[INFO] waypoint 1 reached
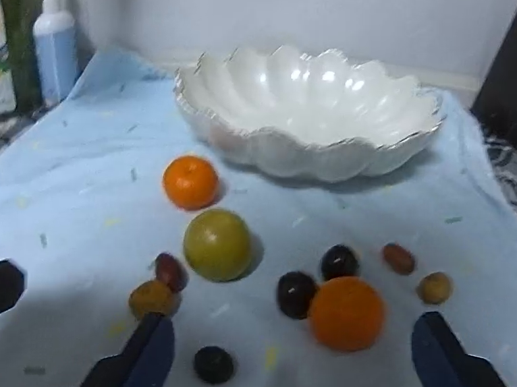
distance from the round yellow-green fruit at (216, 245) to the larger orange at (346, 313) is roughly 9 centimetres
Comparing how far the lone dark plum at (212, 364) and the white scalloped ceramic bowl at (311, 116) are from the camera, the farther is the white scalloped ceramic bowl.
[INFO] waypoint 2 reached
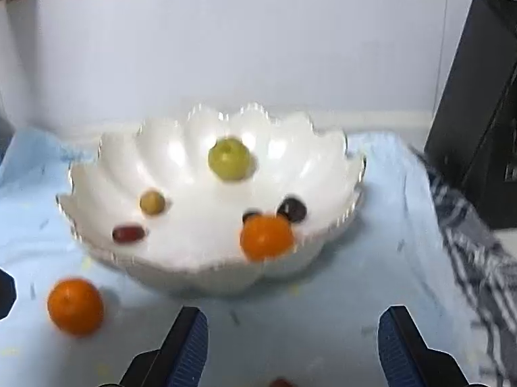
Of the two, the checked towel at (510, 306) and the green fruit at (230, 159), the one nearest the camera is the checked towel.
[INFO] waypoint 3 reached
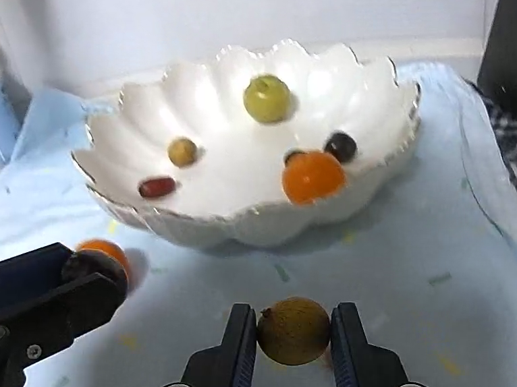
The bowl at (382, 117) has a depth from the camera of 34 centimetres.
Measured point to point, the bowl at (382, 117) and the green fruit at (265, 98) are 12 centimetres apart.
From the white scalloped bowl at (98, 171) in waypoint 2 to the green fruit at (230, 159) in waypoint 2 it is 14 centimetres.
